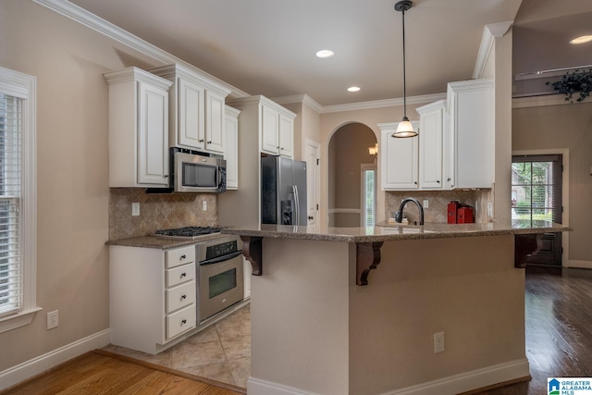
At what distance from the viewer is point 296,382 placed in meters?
1.96

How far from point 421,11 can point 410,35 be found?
42cm

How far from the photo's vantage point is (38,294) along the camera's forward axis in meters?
2.41

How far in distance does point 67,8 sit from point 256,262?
7.68 ft

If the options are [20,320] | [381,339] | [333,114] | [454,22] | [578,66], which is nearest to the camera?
[381,339]

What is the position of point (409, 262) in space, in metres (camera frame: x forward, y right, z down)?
(2.00, 0.66, 0.38)

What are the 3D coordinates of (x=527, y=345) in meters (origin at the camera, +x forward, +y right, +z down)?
(2.79, 1.87, 1.19)

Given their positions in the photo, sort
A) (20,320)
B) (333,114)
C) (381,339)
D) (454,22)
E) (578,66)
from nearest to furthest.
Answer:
(381,339) < (20,320) < (454,22) < (578,66) < (333,114)

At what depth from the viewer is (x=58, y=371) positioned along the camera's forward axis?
8.05 feet

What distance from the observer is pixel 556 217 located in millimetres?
5879

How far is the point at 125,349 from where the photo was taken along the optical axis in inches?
110

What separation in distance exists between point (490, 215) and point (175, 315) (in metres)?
2.81

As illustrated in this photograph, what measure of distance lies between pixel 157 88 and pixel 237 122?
4.21ft

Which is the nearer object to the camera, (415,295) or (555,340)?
(415,295)

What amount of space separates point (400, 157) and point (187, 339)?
3.56 meters

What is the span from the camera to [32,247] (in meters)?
2.36

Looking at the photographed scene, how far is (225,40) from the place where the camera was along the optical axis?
10.5ft

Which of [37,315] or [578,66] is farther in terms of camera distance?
[578,66]

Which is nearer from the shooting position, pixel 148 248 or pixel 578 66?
pixel 148 248

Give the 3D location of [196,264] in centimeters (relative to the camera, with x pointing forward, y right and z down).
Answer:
(303, -87, 58)

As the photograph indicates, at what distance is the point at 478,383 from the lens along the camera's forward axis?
2.14m

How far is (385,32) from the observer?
3.05m

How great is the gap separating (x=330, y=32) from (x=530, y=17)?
160 cm
